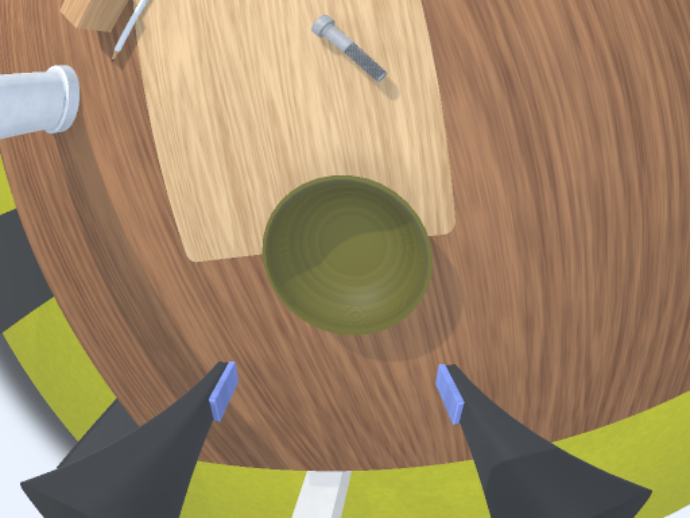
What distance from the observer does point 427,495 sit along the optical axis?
1743mm

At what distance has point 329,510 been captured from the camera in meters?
1.273

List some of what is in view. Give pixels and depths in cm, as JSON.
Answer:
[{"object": "bowl", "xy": [347, 255], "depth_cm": 30.4}, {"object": "block", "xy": [93, 14], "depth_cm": 21.3}, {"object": "pen", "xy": [128, 27], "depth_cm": 24.5}, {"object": "bolt", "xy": [348, 46], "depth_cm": 22.3}]

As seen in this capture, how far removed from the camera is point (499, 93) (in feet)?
0.750

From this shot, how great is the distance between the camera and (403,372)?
0.352m

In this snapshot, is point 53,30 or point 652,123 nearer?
point 652,123

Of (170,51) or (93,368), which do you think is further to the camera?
(93,368)

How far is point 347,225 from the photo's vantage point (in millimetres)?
293

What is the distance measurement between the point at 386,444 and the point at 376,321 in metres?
0.231

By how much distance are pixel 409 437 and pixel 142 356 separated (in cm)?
40.7

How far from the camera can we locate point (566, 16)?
0.612 feet

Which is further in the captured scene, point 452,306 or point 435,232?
point 452,306

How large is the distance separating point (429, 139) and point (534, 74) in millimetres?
108

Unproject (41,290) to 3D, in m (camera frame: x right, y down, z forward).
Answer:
(-1.163, 0.121, 0.920)

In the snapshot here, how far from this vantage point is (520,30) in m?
0.203

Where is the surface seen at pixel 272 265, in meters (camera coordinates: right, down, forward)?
(-0.062, 0.005, 0.284)

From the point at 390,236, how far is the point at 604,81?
24.2 cm

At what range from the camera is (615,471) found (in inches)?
56.98
